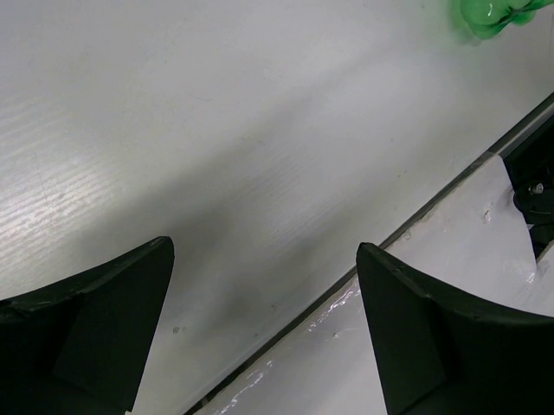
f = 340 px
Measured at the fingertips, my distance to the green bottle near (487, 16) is 26.2 centimeters.
